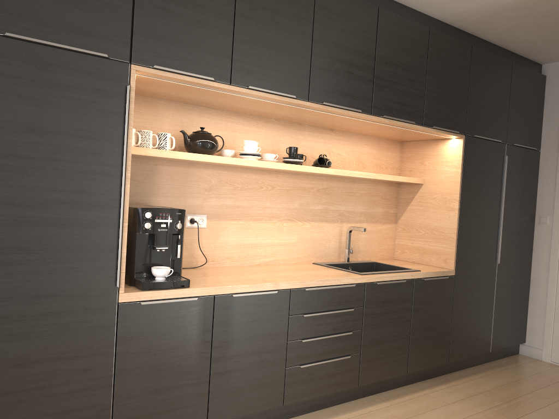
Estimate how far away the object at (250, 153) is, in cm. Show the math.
Edges: (239, 153), (261, 154)
True size ≈ 14.1 cm
Size in the image = √((261 - 239)² + (154 - 153)²) = 22 px
Focal length ≈ 480 px
Distance from the camera = focal length · true size / size in the image = 480 · 14.1 / 22 = 307.6 cm
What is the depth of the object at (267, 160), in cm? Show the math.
Edges: (259, 160), (279, 161)
True size ≈ 13.8 cm
Size in the image = √((279 - 259)² + (161 - 160)²) = 20 px
Distance from the camera = focal length · true size / size in the image = 480 · 13.8 / 20 = 331.2 cm
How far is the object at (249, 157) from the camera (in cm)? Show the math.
Edges: (238, 156), (261, 158)
True size ≈ 14.6 cm
Size in the image = √((261 - 238)² + (158 - 156)²) = 23 px
Distance from the camera = focal length · true size / size in the image = 480 · 14.6 / 23 = 304.7 cm
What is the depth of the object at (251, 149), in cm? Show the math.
Edges: (243, 149), (260, 149)
True size ≈ 11.1 cm
Size in the image = 260 - 243 = 17 px
Distance from the camera = focal length · true size / size in the image = 480 · 11.1 / 17 = 313.4 cm
